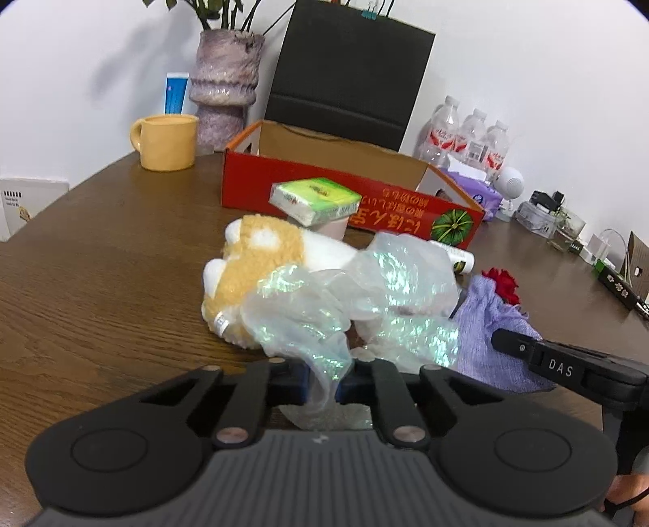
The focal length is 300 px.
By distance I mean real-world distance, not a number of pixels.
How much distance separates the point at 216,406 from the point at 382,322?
0.323ft

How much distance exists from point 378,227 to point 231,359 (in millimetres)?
248

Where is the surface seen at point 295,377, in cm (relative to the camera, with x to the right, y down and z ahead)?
(-0.9, 3.5, 9.8)

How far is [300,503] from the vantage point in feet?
0.130

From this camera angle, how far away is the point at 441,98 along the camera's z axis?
56.6 cm

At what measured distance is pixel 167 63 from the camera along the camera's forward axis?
0.492 metres

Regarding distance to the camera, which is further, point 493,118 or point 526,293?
point 493,118

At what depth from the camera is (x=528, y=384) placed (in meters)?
0.188

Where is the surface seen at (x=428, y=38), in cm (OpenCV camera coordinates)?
(19.0, -41.7, 39.5)

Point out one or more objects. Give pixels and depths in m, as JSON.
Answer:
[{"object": "crumpled iridescent plastic bag", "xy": [357, 300], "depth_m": 0.147}, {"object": "yellow mug", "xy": [166, 140], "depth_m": 0.374}]

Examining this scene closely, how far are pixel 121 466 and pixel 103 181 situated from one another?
17.26 inches

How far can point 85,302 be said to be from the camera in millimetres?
179

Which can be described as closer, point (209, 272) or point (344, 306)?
point (344, 306)

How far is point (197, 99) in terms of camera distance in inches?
17.76

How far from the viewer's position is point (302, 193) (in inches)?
9.41

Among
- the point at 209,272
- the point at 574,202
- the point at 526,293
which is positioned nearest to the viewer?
the point at 209,272

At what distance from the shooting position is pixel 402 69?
0.434 meters

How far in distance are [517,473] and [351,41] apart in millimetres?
571
